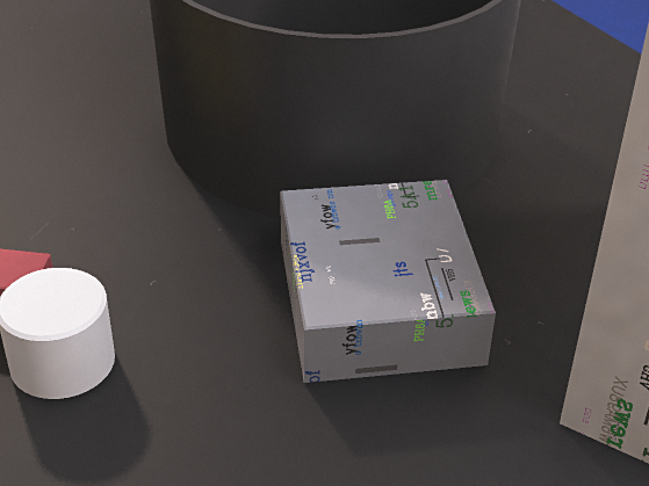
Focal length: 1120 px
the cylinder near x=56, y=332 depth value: 40 cm
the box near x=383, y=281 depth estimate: 42 cm
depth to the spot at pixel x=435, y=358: 42 cm
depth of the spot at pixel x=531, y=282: 47 cm
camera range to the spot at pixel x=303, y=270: 43 cm
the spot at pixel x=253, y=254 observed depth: 48 cm
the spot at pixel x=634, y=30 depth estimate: 250 cm
